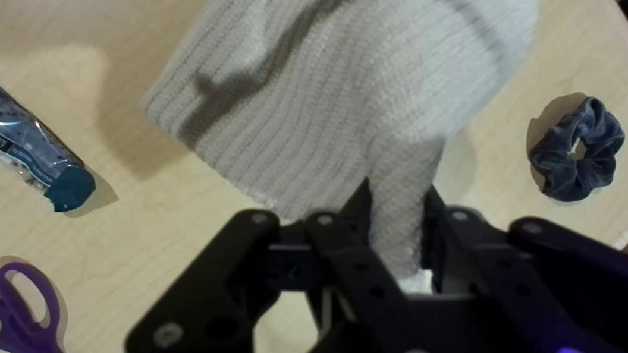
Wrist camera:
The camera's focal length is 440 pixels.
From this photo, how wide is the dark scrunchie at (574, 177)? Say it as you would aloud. ninety-eight millimetres
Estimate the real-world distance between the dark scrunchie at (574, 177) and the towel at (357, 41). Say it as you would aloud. three hundred sixty-eight millimetres
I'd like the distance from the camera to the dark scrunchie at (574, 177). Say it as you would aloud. four hundred twenty-six millimetres
